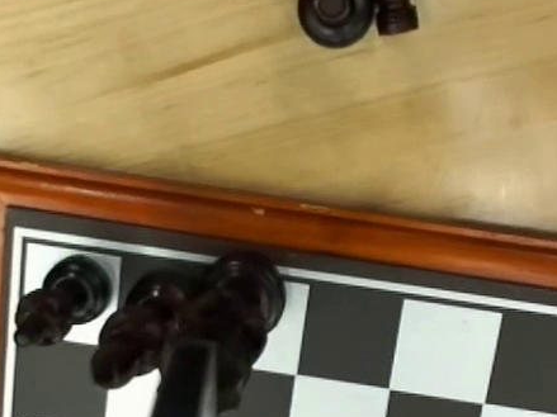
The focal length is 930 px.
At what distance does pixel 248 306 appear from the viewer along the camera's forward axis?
1.132ft

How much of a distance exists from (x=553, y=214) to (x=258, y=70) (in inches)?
5.42

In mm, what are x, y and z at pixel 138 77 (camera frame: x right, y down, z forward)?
(-58, -54, 397)

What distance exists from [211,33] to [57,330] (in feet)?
0.45

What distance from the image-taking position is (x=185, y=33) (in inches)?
15.43

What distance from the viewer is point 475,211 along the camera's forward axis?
392 mm

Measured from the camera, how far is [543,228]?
0.39m

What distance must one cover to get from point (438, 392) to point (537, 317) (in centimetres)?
5.2

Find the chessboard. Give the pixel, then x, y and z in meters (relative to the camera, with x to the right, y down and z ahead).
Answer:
[444,346], at (0.069, 0.058, 0.382)

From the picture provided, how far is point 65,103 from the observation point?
40.1 cm

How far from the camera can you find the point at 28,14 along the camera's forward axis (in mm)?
397

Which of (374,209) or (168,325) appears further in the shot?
(374,209)

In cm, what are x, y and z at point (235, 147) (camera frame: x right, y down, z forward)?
(-1.8, -2.5, 39.7)

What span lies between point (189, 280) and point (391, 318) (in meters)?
0.09

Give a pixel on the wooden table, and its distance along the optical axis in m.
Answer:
[198, 76], 0.394 m

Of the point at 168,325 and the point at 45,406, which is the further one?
the point at 45,406

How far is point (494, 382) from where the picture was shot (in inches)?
15.08

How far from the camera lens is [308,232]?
383 mm
